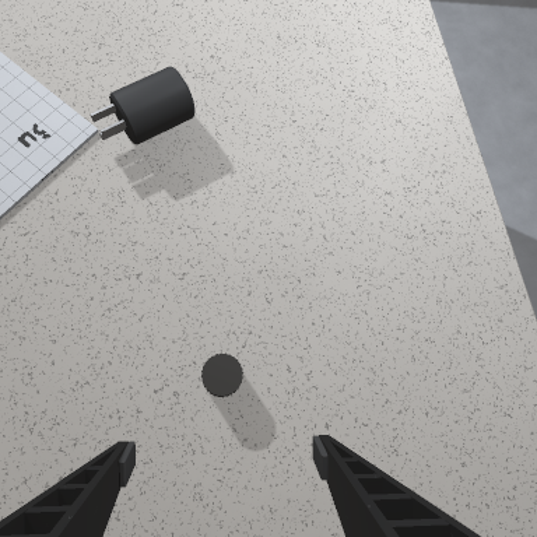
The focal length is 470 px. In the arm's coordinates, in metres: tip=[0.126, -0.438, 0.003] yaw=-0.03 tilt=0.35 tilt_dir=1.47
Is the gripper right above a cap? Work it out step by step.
Cap: at (221, 375)
Where the gripper would land: (222, 438)
Error right in the picture ≈ 0.000 m
Error up in the picture ≈ 0.032 m
Picture right, in the arm's axes = (cos(yaw), sin(yaw)) = (cos(-0.03), sin(-0.03)) = (1.000, -0.030)
Picture up, in the arm's axes = (-sin(yaw), cos(yaw)) = (0.030, 1.000)
Move = error right × picture right + error up × picture up = 0.000 × (1.000, -0.030) + 0.032 × (0.030, 1.000) = (0.001, 0.032) m
Target = tip + move = (0.126, -0.438) + (0.001, 0.032) = (0.127, -0.406) m
Length of the move = √(0.001² + 0.032²) = 0.032 m
Lined up (within 0.02 m)? 0.032 ≥ 0.02, so no
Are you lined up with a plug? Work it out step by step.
Plug: at (148, 106)
Where the gripper would land: (222, 438)
Error right in the picture ≈ -0.043 m
Error up in the picture ≈ 0.185 m
Picture right, in the arm's axes = (cos(yaw), sin(yaw)) = (cos(-0.03), sin(-0.03)) = (1.000, -0.030)
Picture up, in the arm's axes = (-sin(yaw), cos(yaw)) = (0.030, 1.000)
Move = error right × picture right + error up × picture up = -0.043 × (1.000, -0.030) + 0.185 × (0.030, 1.000) = (-0.037, 0.186) m
Target = tip + move = (0.126, -0.438) + (-0.037, 0.186) = (0.089, -0.252) m
Length of the move = √((-0.037)² + 0.186²) = 0.190 m
Lined up (within 0.02 m)? 0.190 ≥ 0.02, so no
